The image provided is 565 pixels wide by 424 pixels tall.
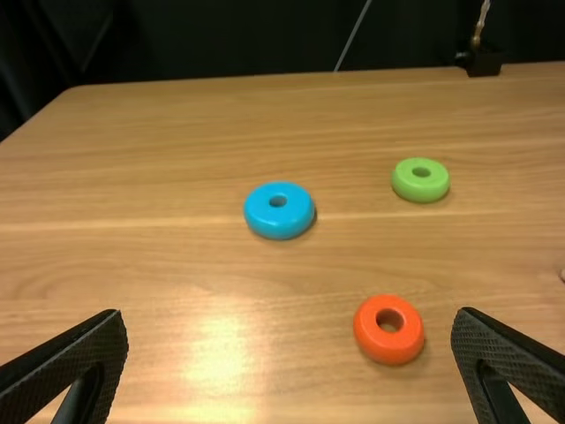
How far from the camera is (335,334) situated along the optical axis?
8.92 inches

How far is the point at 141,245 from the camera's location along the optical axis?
300 millimetres

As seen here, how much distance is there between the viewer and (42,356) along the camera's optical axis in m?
0.064

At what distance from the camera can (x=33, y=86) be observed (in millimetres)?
564

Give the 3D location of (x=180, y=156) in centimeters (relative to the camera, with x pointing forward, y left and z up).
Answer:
(40.4, 12.3, 6.3)

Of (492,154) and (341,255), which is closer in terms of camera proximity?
(341,255)

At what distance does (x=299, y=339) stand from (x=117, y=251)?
17.5 cm

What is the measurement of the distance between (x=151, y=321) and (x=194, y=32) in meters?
0.528

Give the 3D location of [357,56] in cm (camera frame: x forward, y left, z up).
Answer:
(62.2, -13.1, 27.9)

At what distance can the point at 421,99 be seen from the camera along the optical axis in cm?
48.0

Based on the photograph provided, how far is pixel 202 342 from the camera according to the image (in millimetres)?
228

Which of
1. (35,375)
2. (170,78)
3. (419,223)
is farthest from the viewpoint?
(170,78)

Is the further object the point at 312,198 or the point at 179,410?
the point at 312,198

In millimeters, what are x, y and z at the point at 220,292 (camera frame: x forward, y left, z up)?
(257, 48, -61)

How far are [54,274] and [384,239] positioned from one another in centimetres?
27.3

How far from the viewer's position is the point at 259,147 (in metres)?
0.407

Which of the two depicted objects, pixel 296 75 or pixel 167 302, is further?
pixel 296 75

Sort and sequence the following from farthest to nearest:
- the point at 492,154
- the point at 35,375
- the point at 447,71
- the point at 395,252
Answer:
the point at 447,71
the point at 492,154
the point at 395,252
the point at 35,375

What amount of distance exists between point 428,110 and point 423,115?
0.017 meters

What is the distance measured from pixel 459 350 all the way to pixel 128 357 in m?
0.212

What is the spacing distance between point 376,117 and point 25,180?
0.426 metres

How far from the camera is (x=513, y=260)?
10.37 inches

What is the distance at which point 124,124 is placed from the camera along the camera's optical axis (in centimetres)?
47.4
